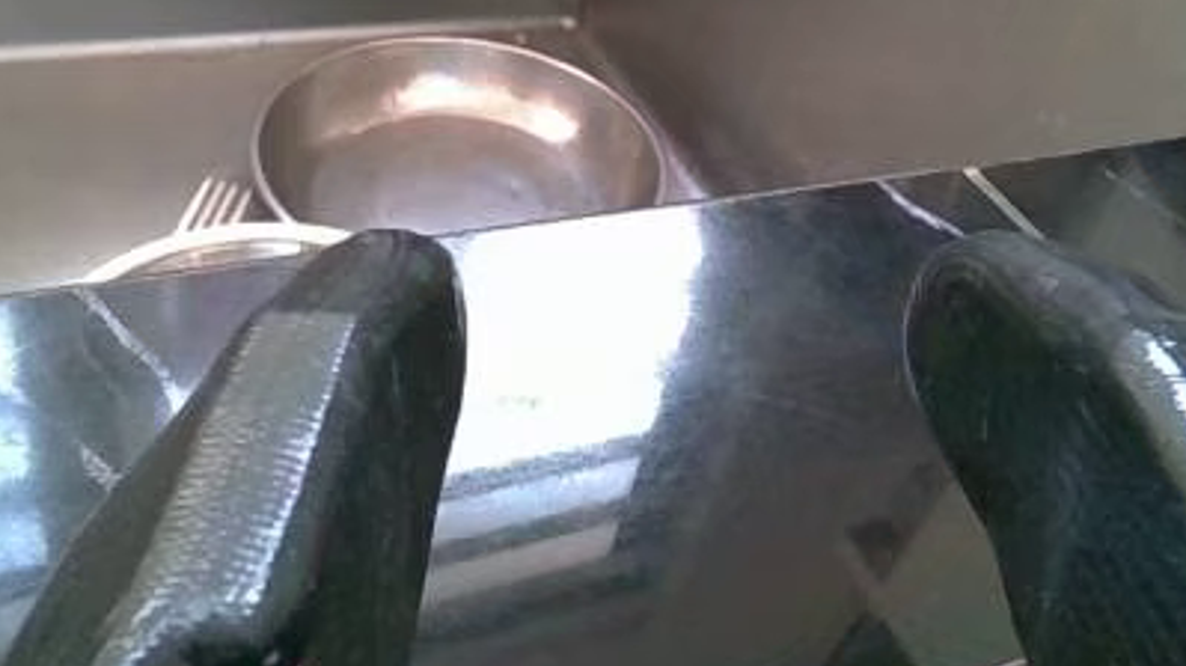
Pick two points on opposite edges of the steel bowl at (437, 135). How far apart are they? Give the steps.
Actual span ≈ 17.2 cm
Edge pixels: (257, 135), (652, 135)
Span in the image = 652 − 257 = 395 px
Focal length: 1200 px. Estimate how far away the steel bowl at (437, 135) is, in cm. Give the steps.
Distance = focal length × actual span / span in the image = 1200 × 17.2 / 395 = 52.3 cm
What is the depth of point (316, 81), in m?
0.533
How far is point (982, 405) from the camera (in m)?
0.092
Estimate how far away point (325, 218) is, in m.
0.495
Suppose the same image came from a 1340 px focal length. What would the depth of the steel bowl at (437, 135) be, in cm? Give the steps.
Distance = focal length × actual span / span in the image = 1340 × 17.2 / 395 = 58.3 cm
